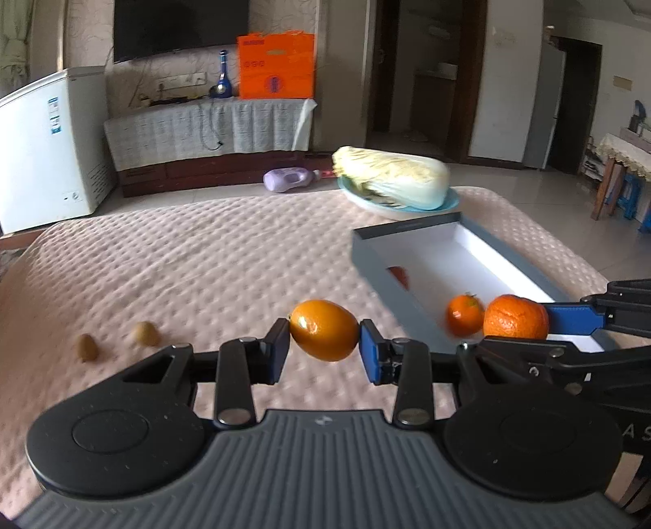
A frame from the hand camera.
If the smaller smooth orange citrus fruit at (324, 329) and the purple bottle at (279, 180) were lined up directly in front of the lens without changing how far each is from it, which would stay fully visible, the smaller smooth orange citrus fruit at (324, 329) or the purple bottle at (279, 180)?
A: the smaller smooth orange citrus fruit
B: the purple bottle
Answer: A
If the camera focused exactly on the purple bottle at (279, 180), would the smaller smooth orange citrus fruit at (324, 329) be blurred because it lies behind the focus or in front of the focus?
A: behind the focus
B: in front of the focus
Answer: B
